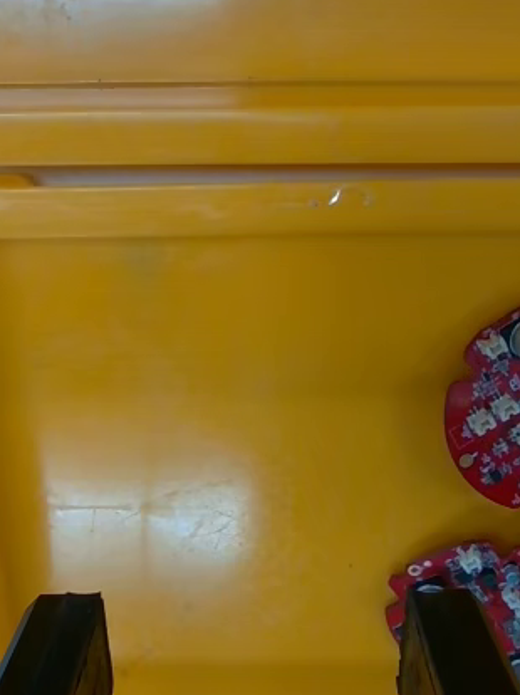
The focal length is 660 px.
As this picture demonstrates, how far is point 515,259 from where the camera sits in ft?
0.82

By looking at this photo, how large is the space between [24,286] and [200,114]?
0.12m

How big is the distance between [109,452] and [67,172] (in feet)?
0.47

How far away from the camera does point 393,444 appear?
11.15 inches

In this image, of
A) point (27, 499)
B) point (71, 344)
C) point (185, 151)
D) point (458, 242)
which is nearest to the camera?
point (185, 151)

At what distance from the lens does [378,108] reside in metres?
0.17

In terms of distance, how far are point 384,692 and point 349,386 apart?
172 millimetres

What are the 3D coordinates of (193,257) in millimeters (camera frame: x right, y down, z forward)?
(-26, -35, 253)

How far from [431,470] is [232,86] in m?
0.18

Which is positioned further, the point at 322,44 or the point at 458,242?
the point at 458,242

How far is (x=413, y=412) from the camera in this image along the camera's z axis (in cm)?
27.7

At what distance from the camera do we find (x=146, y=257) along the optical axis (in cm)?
25.3

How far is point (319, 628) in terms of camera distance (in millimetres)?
325

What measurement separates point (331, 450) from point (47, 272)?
13.8cm

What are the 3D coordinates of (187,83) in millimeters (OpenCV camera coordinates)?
(-26, -94, 228)

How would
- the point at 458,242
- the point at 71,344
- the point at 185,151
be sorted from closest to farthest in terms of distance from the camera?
1. the point at 185,151
2. the point at 458,242
3. the point at 71,344

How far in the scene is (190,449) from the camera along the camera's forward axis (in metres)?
0.29

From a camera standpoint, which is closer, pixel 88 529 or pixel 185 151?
pixel 185 151

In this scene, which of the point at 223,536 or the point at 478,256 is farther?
the point at 223,536

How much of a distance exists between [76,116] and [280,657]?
0.898 ft

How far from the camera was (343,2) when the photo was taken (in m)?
0.22

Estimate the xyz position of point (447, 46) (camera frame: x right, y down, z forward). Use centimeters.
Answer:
(6.5, -10.5, 22.1)

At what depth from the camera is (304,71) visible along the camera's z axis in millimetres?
226
